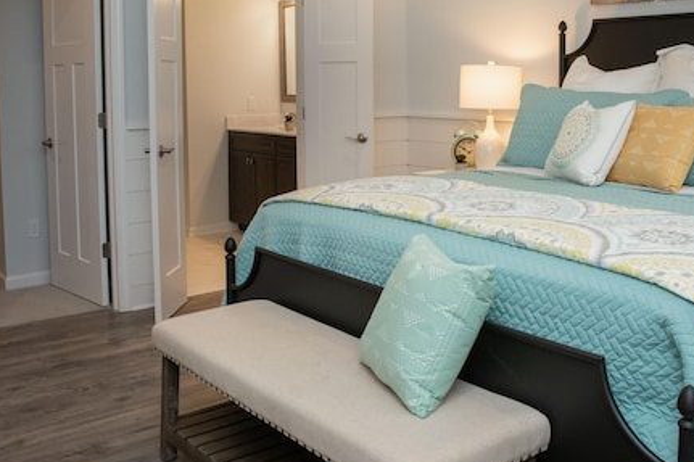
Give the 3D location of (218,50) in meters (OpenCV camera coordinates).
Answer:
(-0.97, -1.36, 6.20)

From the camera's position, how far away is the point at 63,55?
461 cm

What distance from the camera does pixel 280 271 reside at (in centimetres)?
298

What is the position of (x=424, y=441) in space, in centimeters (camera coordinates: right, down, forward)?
(17, 46, 181)

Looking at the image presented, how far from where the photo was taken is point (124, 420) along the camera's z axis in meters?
3.08

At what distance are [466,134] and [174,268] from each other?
1.87 meters

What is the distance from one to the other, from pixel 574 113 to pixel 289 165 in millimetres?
2741

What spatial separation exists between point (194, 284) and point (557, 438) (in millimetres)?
3329

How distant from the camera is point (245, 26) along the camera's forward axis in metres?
6.31

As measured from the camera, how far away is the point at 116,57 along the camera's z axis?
4246mm

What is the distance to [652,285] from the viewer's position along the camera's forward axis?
1827 mm

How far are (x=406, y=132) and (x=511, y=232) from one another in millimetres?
3309

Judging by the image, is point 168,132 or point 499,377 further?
point 168,132

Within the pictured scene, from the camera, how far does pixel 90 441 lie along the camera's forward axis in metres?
2.92

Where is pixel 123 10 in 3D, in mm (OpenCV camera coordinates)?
(-1144, -1133, 4235)

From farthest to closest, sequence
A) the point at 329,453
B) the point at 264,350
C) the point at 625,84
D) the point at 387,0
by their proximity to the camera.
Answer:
the point at 387,0 → the point at 625,84 → the point at 264,350 → the point at 329,453

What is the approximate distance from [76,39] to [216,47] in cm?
182

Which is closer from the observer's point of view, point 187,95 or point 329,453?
point 329,453

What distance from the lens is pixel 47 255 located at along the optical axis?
16.6ft

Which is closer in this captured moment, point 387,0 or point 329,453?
point 329,453

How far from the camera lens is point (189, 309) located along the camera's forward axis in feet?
14.7

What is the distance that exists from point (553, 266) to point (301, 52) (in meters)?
3.21

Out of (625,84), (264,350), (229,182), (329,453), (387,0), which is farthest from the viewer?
(229,182)
